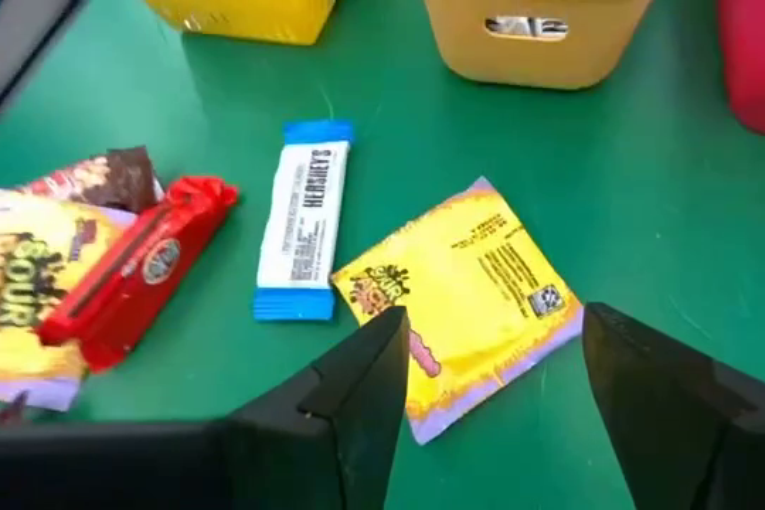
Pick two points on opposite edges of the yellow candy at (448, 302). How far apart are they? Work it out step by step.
True span ≈ 7.4 cm
Edges: (397, 230), (507, 383)
Apparent span = √((507 − 397)² + (383 − 230)²) = 188 px
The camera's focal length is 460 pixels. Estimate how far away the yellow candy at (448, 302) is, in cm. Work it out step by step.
Distance from the camera = focal length × true span / apparent span = 460 × 7.4 / 188 = 18.1 cm
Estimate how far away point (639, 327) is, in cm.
9.0
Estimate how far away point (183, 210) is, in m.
0.192
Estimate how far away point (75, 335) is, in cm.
16.5
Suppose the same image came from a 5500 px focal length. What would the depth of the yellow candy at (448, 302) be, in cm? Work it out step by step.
Distance from the camera = focal length × true span / apparent span = 5500 × 7.4 / 188 = 216.5 cm
